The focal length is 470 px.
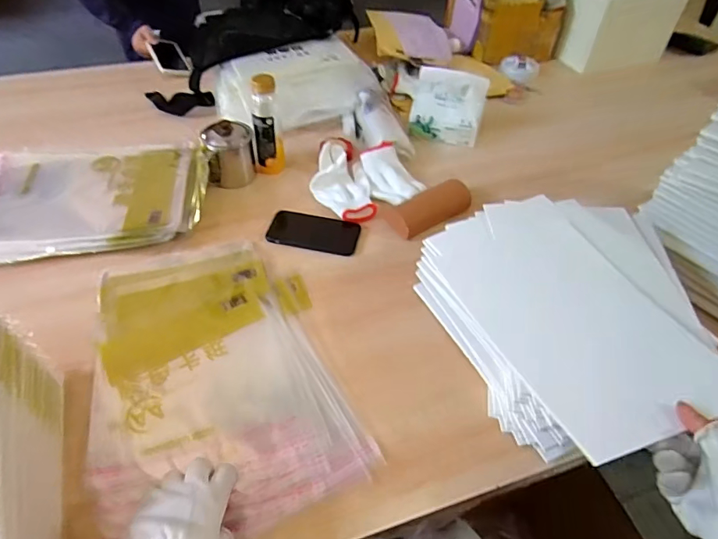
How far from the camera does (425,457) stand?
21.28 inches

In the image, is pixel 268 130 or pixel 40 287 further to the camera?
pixel 268 130

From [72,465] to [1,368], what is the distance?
13.9cm

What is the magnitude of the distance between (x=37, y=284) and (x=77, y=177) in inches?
8.01

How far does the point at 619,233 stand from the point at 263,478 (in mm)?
546

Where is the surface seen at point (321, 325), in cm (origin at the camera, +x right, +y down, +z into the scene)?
(-5.2, 7.9, 65.6)

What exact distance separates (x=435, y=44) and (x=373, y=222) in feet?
2.00

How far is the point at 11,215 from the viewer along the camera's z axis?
734 mm

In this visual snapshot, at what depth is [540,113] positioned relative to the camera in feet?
3.37

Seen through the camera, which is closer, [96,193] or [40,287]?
[40,287]

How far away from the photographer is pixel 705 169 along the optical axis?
0.63 m

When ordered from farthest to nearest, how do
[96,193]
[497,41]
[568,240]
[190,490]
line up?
[497,41] → [96,193] → [568,240] → [190,490]

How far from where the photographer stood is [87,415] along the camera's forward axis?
0.55 m

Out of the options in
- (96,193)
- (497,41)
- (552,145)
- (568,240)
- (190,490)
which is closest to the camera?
(190,490)

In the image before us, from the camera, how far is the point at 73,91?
3.286 feet

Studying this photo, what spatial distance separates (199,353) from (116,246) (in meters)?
0.26

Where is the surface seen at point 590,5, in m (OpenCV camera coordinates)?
(0.544, -0.619, 1.118)

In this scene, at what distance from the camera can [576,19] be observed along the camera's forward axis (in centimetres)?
115.3

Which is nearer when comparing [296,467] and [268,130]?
[296,467]

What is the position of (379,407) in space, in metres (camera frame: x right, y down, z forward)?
(0.025, 0.169, 0.574)

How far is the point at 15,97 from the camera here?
958 mm

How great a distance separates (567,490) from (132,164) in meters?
1.08

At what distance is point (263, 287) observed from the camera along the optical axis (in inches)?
27.25
